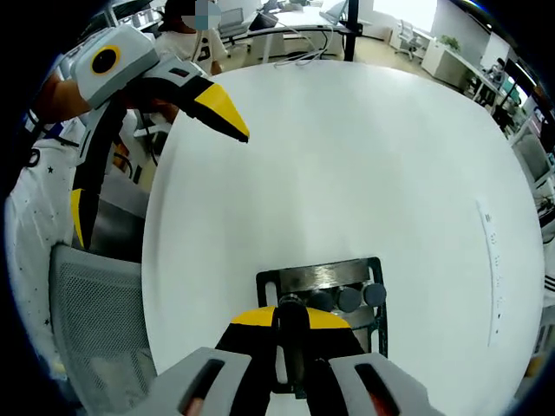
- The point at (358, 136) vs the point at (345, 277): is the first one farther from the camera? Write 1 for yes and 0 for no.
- 1
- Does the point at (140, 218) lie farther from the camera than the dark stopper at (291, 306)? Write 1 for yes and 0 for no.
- 1
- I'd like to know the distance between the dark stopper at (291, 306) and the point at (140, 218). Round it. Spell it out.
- thirty-four centimetres
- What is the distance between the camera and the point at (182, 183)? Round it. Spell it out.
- twenty-five centimetres
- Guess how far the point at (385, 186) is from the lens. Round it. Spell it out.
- twenty-two centimetres
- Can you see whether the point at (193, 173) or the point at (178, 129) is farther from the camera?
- the point at (178, 129)
